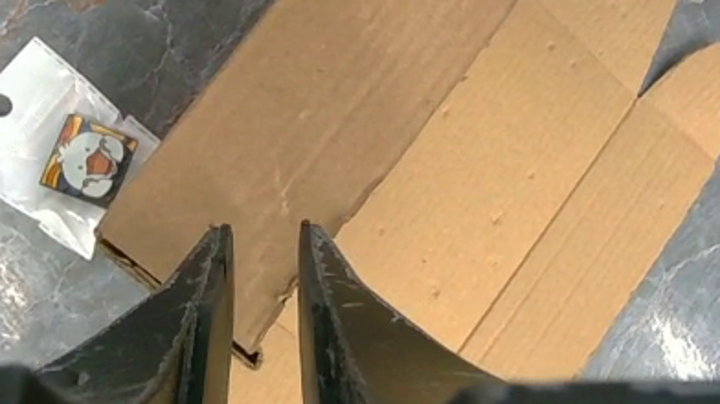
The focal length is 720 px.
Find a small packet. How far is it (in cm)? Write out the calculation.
Location: (39, 123)
Endpoints: (10, 204), (97, 88)
Apparent size = √((97 - 10)² + (204 - 88)²) = 145 px
Real size ≈ 5.0 cm
Distance = focal length × real size / apparent size = 720 × 5.0 / 145 = 24.8 cm
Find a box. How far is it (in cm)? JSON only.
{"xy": [436, 100], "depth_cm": 18.2}
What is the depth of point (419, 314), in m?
0.292
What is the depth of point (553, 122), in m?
0.303
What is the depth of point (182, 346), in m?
0.088
